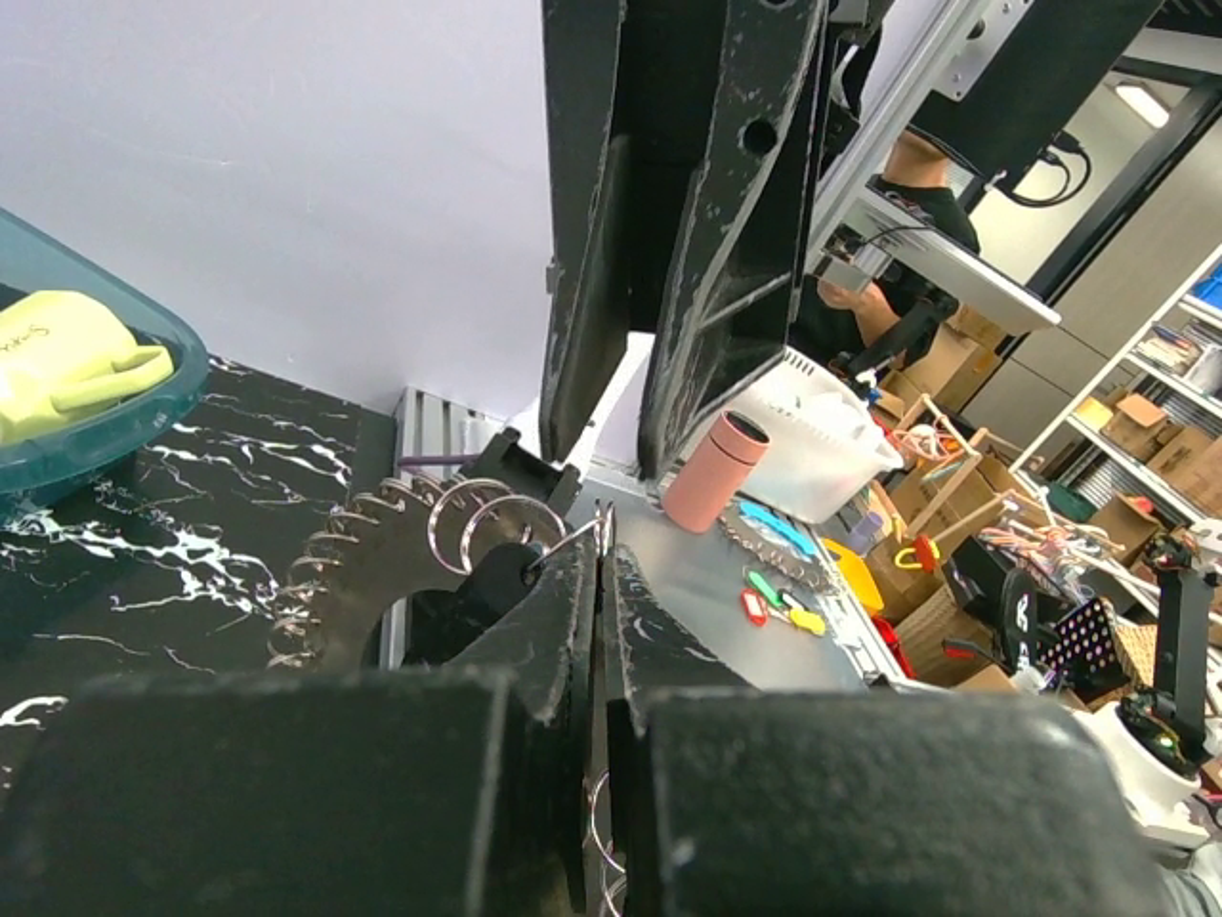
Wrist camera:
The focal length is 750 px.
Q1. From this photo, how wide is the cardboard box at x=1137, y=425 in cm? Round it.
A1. ~23 centimetres

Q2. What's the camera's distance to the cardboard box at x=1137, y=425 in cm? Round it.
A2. ~363 centimetres

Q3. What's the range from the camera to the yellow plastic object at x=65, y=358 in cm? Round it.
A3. ~46 centimetres

